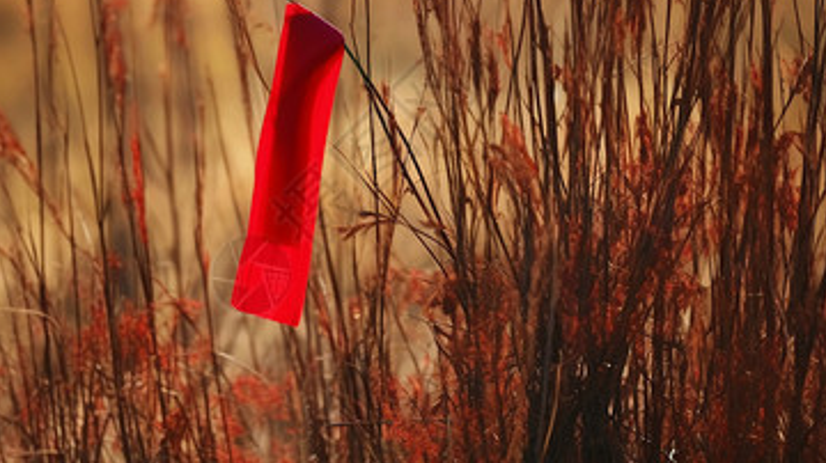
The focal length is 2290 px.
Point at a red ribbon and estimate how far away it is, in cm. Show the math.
Location: (290, 170)
Endpoints: (267, 317), (313, 14)
Size in the image = sqrt((313 - 267)^2 + (317 - 14)^2) = 306 px
True size ≈ 15.0 cm
Depth = focal length * true size / size in the image = 2290 * 15.0 / 306 = 112.3 cm
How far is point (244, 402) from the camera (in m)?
1.440
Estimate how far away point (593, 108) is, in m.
1.134
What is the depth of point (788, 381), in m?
1.158
